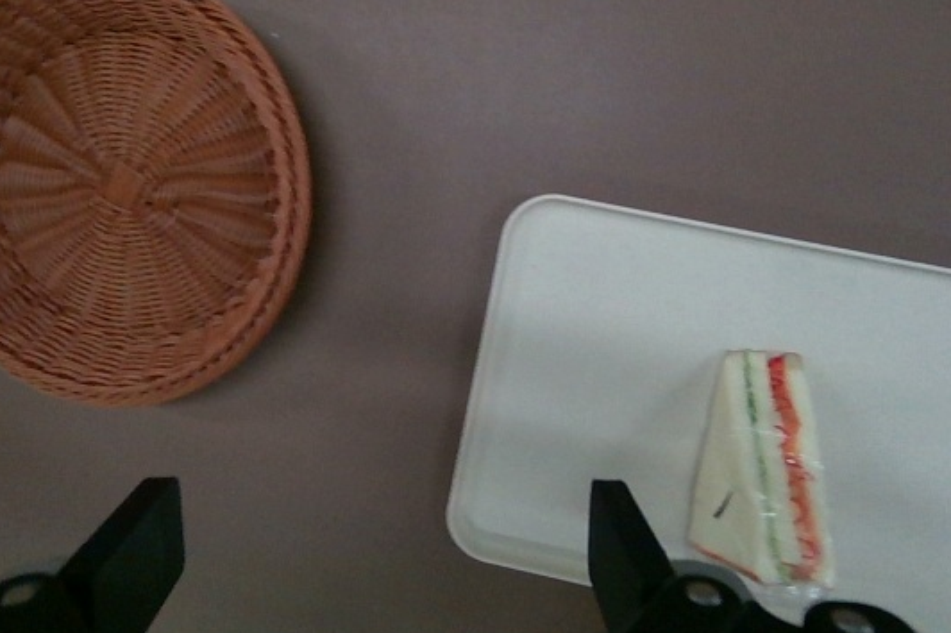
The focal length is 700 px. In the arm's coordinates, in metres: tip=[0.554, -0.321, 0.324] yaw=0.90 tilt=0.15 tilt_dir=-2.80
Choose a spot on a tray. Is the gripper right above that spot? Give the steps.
Tray: at (617, 329)
Going straight down, the gripper lands at: (483, 300)
Gap right in the image ≈ 0.092 m
Gap up in the image ≈ -0.021 m
Image right, in the arm's axes = (cos(yaw), sin(yaw)) = (cos(0.90), sin(0.90)) = (0.622, 0.783)
Image up, in the arm's axes = (-sin(yaw), cos(yaw)) = (-0.783, 0.622)
Move = gap right × image right + gap up × image up = 0.092 × (0.622, 0.783) + (-0.021) × (-0.783, 0.622) = (0.074, 0.059) m
Target = tip + move = (0.554, -0.321) + (0.074, 0.059) = (0.628, -0.262) m
Length of the move = √(0.074² + 0.059²) = 0.095 m
Lined up (within 0.02 m)? 0.095 ≥ 0.02, so no
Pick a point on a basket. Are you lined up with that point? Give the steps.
Basket: at (106, 174)
Going straight down, the gripper lands at: (483, 300)
Gap right in the image ≈ -0.268 m
Gap up in the image ≈ 0.091 m
Image right, in the arm's axes = (cos(yaw), sin(yaw)) = (cos(0.90), sin(0.90)) = (0.622, 0.783)
Image up, in the arm's axes = (-sin(yaw), cos(yaw)) = (-0.783, 0.622)
Move = gap right × image right + gap up × image up = -0.268 × (0.622, 0.783) + 0.091 × (-0.783, 0.622) = (-0.238, -0.153) m
Target = tip + move = (0.554, -0.321) + (-0.238, -0.153) = (0.316, -0.474) m
Length of the move = √((-0.238)² + (-0.153)²) = 0.283 m
Lined up (within 0.02 m)? 0.283 ≥ 0.02, so no
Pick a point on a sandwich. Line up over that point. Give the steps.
Sandwich: at (765, 462)
Going straight down, the gripper lands at: (483, 300)
Gap right in the image ≈ 0.175 m
Gap up in the image ≈ -0.093 m
Image right, in the arm's axes = (cos(yaw), sin(yaw)) = (cos(0.90), sin(0.90)) = (0.622, 0.783)
Image up, in the arm's axes = (-sin(yaw), cos(yaw)) = (-0.783, 0.622)
Move = gap right × image right + gap up × image up = 0.175 × (0.622, 0.783) + (-0.093) × (-0.783, 0.622) = (0.182, 0.079) m
Target = tip + move = (0.554, -0.321) + (0.182, 0.079) = (0.736, -0.242) m
Length of the move = √(0.182² + 0.079²) = 0.198 m
Lined up before moving (within 0.02 m)? 0.198 ≥ 0.02, so no
